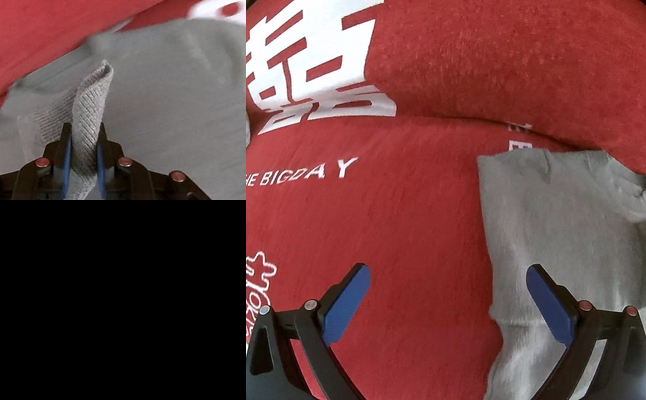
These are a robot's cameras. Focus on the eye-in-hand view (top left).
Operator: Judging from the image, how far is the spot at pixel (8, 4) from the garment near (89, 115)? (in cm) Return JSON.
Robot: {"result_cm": 13.0}
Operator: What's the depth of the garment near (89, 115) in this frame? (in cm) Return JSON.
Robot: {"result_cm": 11.6}
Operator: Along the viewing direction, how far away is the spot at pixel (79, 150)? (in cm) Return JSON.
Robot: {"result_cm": 10.8}
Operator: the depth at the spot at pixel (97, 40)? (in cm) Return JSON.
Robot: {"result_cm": 20.9}
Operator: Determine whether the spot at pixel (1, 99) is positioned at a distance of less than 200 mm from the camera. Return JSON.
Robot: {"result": false}
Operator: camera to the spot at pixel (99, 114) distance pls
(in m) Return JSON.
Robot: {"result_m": 0.117}
